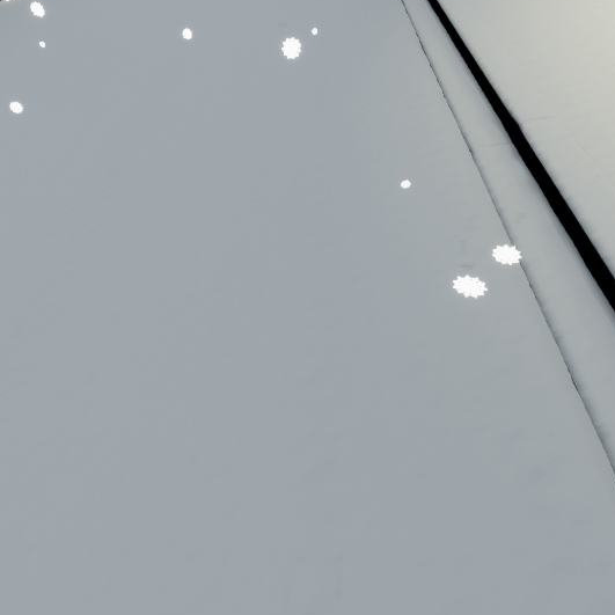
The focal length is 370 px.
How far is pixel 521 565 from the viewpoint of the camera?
6.33 feet

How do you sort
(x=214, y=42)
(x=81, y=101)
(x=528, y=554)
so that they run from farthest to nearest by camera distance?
1. (x=214, y=42)
2. (x=81, y=101)
3. (x=528, y=554)

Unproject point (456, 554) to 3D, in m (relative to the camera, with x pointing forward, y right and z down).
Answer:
(2.00, 0.78, 1.29)

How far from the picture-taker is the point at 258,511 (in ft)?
7.35

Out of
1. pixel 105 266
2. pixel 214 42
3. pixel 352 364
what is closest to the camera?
pixel 352 364

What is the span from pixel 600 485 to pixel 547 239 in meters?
1.80

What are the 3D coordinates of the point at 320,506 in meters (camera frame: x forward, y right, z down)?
(2.20, 0.07, 1.16)

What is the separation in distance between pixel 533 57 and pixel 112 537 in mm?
6205

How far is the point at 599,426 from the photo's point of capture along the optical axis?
7.20ft

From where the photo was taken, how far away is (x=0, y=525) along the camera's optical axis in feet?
7.86

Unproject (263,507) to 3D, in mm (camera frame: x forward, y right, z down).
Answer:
(2247, -267, 1198)

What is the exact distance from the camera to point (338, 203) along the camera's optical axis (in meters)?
3.77

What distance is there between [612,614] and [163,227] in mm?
4325

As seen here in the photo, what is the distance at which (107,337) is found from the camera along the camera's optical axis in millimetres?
3184

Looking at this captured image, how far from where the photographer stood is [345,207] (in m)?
3.72

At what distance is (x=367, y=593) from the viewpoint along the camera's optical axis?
1.95 m

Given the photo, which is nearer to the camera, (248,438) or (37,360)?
(248,438)

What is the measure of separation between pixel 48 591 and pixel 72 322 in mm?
2046

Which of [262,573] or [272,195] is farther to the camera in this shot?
[272,195]

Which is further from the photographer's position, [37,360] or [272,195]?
[272,195]

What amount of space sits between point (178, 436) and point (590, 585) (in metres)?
2.40

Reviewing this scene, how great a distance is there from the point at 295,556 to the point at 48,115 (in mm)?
7946

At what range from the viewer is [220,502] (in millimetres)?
2290
